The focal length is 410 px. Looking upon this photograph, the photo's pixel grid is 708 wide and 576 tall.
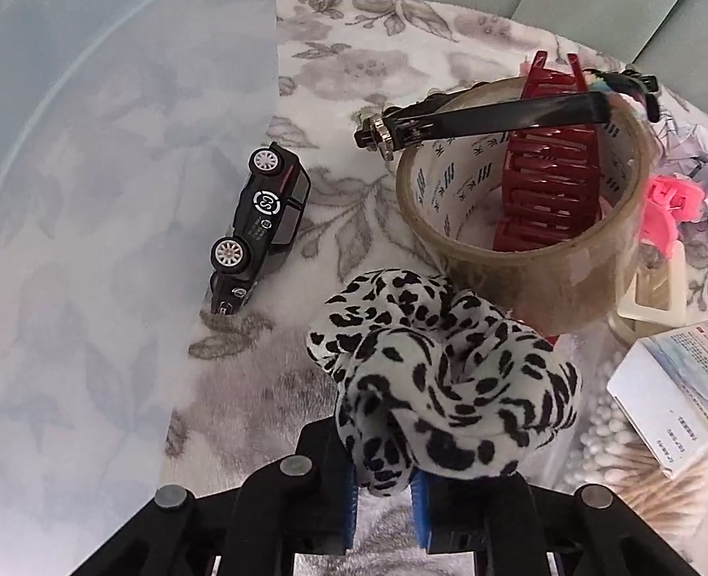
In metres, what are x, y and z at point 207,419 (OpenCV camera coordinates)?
(-0.059, 0.053, 0.149)

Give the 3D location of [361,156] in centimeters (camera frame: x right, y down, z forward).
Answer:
(0.4, -6.9, 20.3)

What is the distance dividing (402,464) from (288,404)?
0.09 meters

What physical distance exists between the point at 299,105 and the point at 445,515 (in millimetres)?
221

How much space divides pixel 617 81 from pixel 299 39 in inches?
8.61

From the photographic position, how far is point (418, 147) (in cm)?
14.1

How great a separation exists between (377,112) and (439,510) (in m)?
0.21

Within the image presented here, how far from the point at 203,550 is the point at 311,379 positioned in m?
0.10

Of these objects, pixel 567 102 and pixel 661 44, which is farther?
pixel 661 44

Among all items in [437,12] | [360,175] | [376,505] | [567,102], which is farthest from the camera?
[437,12]

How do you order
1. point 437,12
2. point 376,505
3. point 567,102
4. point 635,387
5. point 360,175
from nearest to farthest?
point 567,102 < point 635,387 < point 376,505 < point 360,175 < point 437,12

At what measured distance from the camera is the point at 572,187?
0.12 m

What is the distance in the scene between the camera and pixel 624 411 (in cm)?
11.2

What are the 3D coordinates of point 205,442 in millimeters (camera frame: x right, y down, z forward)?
(-60, 62, 145)

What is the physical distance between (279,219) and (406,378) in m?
0.11

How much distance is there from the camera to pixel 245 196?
158mm

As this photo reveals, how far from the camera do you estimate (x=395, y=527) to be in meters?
0.13

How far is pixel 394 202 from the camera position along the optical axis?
0.626 ft

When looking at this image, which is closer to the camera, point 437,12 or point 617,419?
point 617,419

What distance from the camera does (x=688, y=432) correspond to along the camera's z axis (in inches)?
3.45

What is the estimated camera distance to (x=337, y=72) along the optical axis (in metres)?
0.23

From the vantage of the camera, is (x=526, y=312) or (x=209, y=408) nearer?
(x=526, y=312)

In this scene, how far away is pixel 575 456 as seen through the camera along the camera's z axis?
14.0cm
